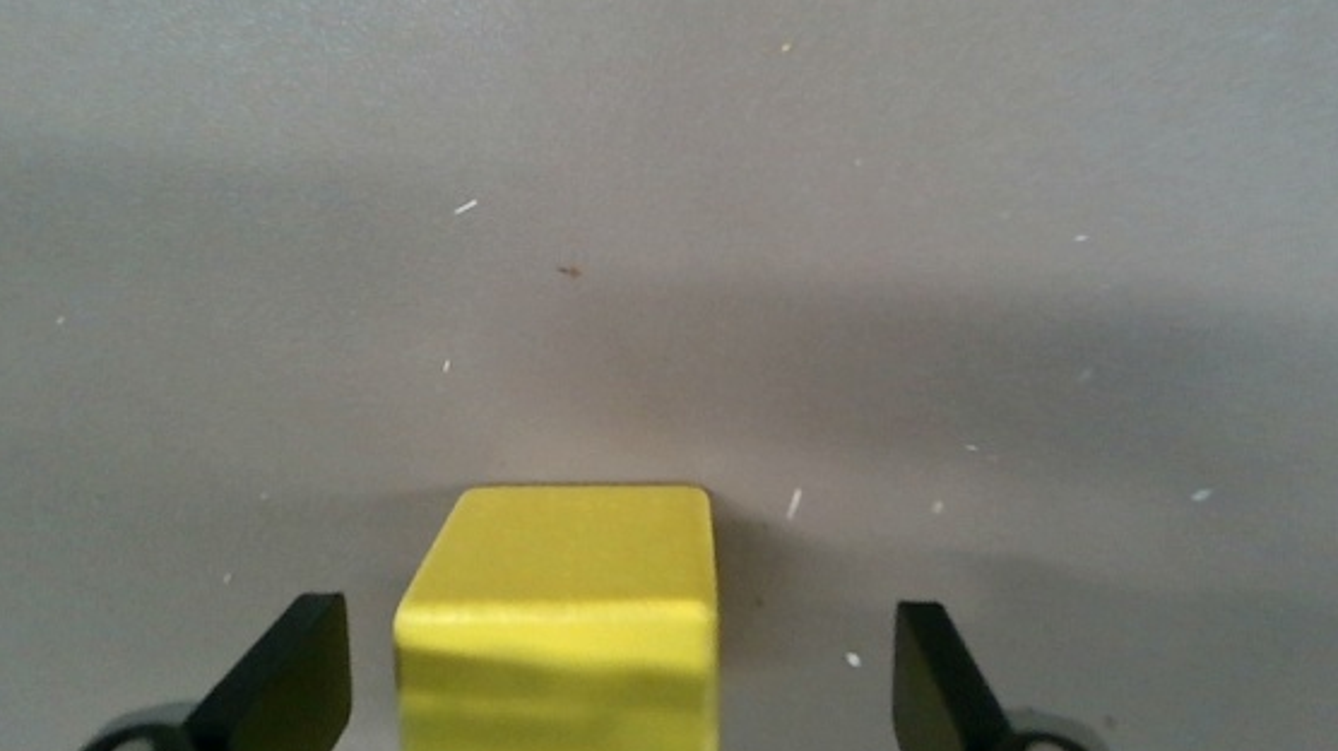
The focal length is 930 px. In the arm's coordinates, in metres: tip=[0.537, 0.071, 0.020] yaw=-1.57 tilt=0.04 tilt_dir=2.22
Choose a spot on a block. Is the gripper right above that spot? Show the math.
Block: at (559, 670)
Spot straight below the gripper: (630, 624)
Error right in the picture ≈ -0.009 m
Error up in the picture ≈ 0.004 m
Picture right, in the arm's axes = (cos(yaw), sin(yaw)) = (cos(-1.57), sin(-1.57)) = (0.001, -1.000)
Picture up, in the arm's axes = (-sin(yaw), cos(yaw)) = (1.000, 0.001)
Move = error right × picture right + error up × picture up = -0.009 × (0.001, -1.000) + 0.004 × (1.000, 0.001) = (0.004, 0.009) m
New position = tip + move = (0.537, 0.071) + (0.004, 0.009) = (0.541, 0.080) m
Length of the move = √(0.004² + 0.009²) = 0.010 m
Lined up (within 0.02 m)? 0.010 < 0.02, so yes
